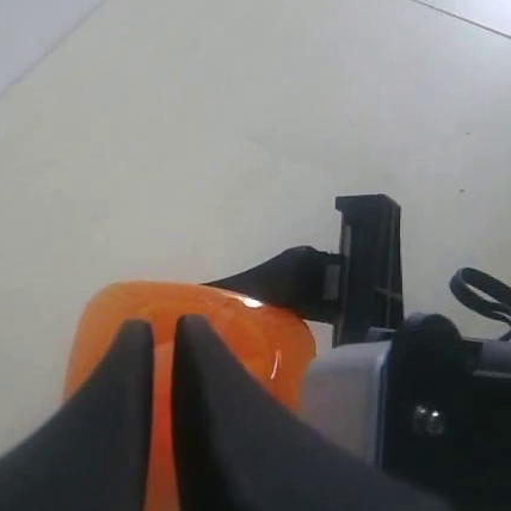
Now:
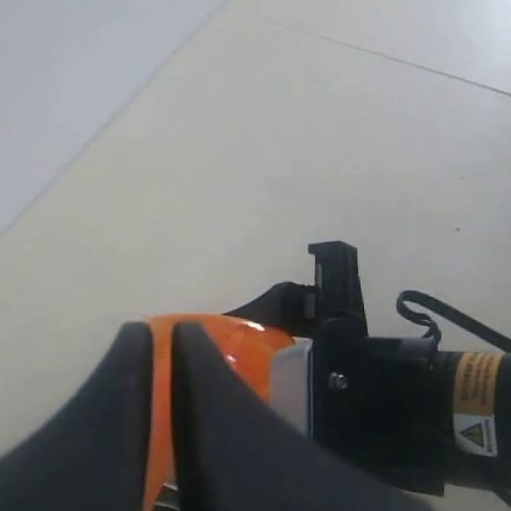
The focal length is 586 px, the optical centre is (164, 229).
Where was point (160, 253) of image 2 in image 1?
[117, 203]
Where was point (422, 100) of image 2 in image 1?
[425, 42]
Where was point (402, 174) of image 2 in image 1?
[402, 125]
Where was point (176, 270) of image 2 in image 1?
[135, 223]
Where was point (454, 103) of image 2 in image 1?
[461, 47]
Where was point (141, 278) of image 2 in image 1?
[93, 232]
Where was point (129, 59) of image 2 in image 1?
out of view
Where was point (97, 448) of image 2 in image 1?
on the gripper
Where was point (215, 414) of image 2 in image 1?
on the gripper
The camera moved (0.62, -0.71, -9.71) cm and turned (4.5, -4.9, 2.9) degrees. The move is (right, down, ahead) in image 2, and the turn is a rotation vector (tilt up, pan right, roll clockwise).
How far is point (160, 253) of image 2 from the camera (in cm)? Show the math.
Same point in image 1: (117, 203)
Lens distortion: small
Corrected for the turn = (117, 203) rotated by (-4.5, 4.9, -2.9) degrees = (167, 250)
Parallax in x = 167 − 160 = 7 px, too small to triangulate
Depth ≈ 58.8 cm
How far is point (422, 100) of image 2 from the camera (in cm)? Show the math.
Same point in image 1: (425, 42)
Lens distortion: small
Corrected for the turn = (425, 42) rotated by (-4.5, 4.9, -2.9) degrees = (472, 71)
Parallax in x = 472 − 422 = 50 px
Pixels from centre = 472 − 164 = 308 px
Depth = (focal length × move right − pixels from centre × move ahead) ÷ parallax = (586 × 0.62 − 308 × (-9.71)) ÷ 50 = (363.32 − (-2990.68)) ÷ 50 = 3354 ÷ 50 = 67.1 cm
